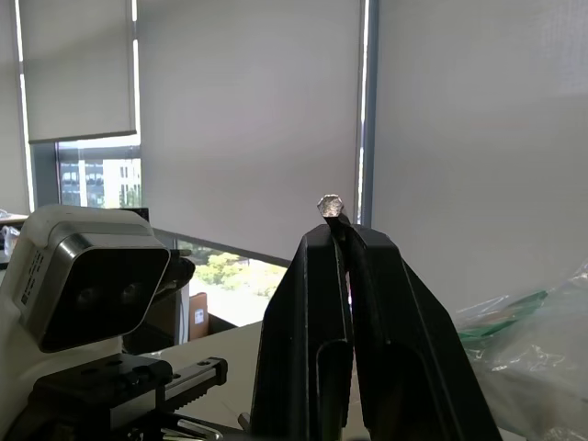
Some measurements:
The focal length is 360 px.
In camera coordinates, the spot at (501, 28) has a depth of 24.9 inches.
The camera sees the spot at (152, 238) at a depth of 5.8 inches.
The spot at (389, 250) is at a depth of 3.0 inches.
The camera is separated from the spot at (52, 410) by 4.8 inches.
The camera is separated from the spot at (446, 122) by 28.1 inches.
